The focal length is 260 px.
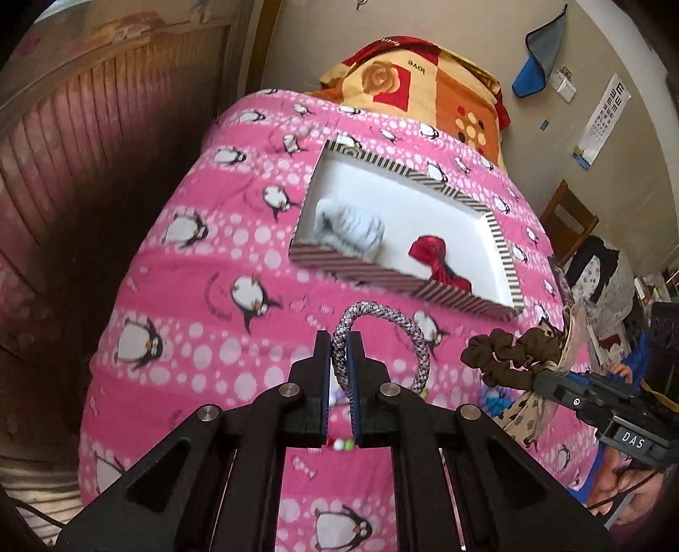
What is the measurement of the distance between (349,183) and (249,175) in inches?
5.84

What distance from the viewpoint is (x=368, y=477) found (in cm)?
17.7

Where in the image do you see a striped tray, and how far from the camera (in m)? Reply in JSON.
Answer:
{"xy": [501, 251], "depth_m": 0.379}

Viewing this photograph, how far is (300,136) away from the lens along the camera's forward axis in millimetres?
403

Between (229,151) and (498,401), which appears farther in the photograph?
(229,151)

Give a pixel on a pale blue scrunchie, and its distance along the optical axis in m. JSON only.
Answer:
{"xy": [352, 227], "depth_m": 0.277}

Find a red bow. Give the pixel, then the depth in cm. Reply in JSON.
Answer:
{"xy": [433, 257], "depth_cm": 32.3}

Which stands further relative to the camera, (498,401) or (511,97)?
(511,97)

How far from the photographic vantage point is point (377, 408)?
7.6 cm

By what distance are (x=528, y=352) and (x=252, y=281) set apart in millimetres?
249

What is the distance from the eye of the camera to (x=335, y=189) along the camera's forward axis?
358 millimetres

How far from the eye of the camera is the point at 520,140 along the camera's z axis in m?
0.731

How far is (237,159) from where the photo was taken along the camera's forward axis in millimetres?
322

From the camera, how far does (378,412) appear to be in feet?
0.245

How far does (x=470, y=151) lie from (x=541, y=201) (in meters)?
0.772

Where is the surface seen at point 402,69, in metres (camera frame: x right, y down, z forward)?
(0.176, -0.551, 0.515)

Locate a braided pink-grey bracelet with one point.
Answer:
[408, 327]

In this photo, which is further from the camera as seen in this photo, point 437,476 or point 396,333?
point 396,333

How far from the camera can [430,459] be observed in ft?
0.167

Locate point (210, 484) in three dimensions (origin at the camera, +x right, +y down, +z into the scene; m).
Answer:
(-0.033, 0.055, 0.047)

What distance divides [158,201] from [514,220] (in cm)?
79.3
